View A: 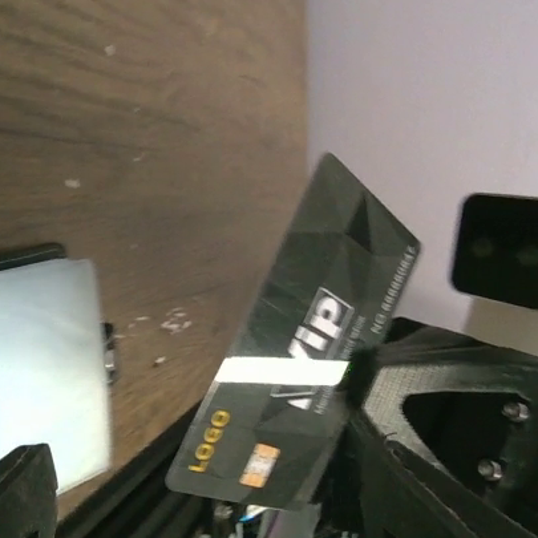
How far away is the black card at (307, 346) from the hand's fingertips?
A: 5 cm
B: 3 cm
A

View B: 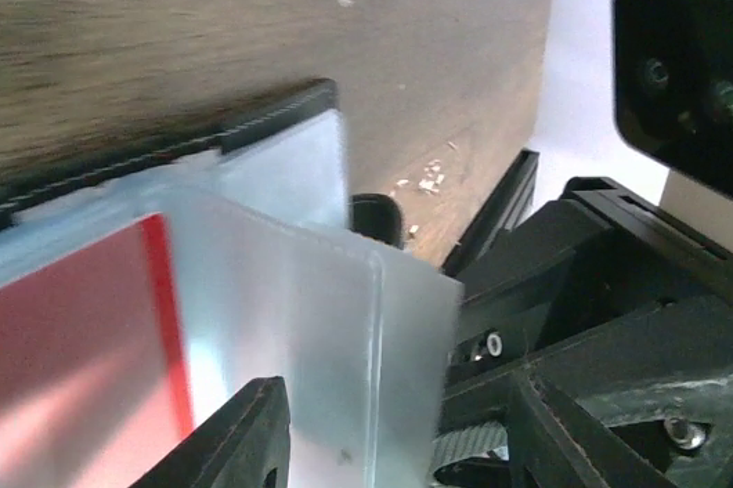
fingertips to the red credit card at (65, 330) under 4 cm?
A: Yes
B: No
B

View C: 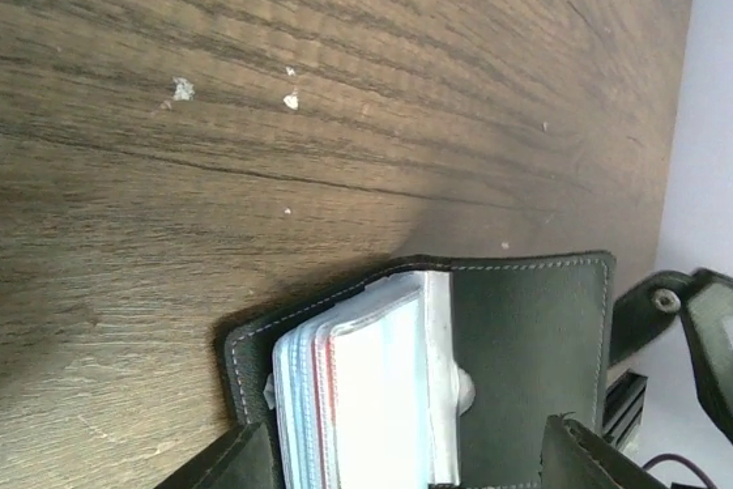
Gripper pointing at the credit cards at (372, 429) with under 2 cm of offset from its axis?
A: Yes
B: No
B

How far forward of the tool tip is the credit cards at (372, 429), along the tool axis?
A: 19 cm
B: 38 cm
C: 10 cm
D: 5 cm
D

